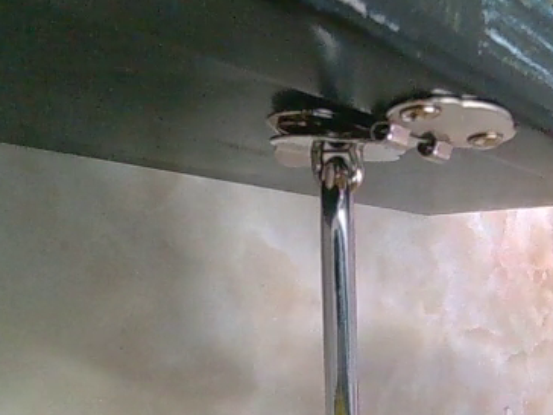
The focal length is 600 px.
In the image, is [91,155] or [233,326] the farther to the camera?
[233,326]

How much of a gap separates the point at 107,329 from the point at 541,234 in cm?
21.8

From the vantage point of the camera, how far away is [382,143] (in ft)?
0.26

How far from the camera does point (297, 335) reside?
0.530 feet

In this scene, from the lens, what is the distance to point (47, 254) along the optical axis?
12.0 centimetres

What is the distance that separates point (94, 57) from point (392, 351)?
149mm

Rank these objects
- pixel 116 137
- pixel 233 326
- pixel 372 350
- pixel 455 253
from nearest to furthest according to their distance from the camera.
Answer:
pixel 116 137, pixel 233 326, pixel 372 350, pixel 455 253

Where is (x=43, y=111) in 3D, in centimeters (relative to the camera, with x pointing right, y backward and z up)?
(-3.3, -9.1, 1.3)

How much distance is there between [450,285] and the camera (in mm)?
216

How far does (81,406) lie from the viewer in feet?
0.40

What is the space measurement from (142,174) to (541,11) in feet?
0.29

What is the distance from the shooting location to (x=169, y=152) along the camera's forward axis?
0.12 meters

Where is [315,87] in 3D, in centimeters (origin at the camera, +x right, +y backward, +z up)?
(0.4, -6.9, 1.3)

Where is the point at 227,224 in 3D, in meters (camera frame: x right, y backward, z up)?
(-0.012, -0.149, -0.004)

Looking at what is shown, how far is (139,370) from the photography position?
130 millimetres

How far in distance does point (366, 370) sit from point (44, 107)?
12.7cm

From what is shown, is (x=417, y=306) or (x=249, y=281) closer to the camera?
(x=249, y=281)

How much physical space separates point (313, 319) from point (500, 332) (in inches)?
4.47

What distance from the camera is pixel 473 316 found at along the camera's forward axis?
225 millimetres

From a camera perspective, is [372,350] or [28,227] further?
[372,350]

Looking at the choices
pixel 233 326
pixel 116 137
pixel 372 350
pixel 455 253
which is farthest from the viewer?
pixel 455 253

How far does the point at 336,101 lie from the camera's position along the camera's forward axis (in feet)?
0.24

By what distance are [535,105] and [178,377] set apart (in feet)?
0.32
